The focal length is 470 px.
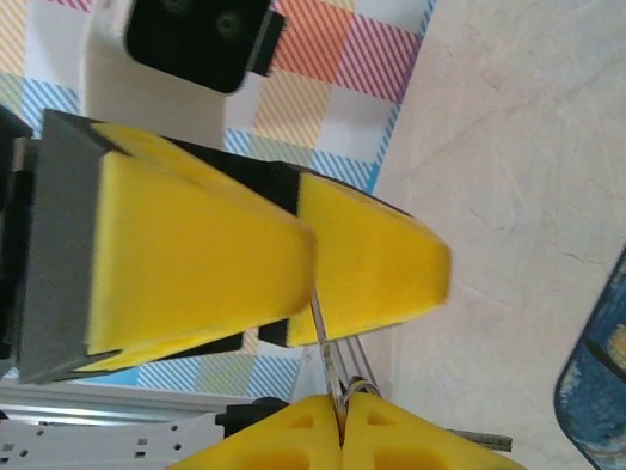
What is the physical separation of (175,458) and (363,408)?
0.359m

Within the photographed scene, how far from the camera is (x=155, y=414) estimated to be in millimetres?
665

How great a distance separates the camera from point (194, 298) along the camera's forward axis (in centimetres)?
8.0

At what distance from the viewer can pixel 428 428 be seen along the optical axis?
74 mm

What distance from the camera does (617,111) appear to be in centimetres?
25.2

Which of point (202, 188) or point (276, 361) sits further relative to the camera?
point (276, 361)

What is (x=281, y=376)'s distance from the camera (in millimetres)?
778

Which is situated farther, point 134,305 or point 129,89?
point 129,89

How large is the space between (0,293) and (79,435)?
0.331m

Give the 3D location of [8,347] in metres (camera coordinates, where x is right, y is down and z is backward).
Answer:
(-0.081, 0.030, -0.127)

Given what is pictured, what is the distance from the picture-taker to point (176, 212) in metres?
0.080

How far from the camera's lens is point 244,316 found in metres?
0.082

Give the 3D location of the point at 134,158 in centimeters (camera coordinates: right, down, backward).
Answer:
(-3.1, -1.3, -8.4)

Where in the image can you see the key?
(326,352)

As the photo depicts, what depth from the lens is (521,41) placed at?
1.151 ft

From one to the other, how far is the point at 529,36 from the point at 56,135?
1.143ft

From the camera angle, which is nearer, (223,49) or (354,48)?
(223,49)

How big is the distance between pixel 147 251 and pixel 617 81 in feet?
0.920
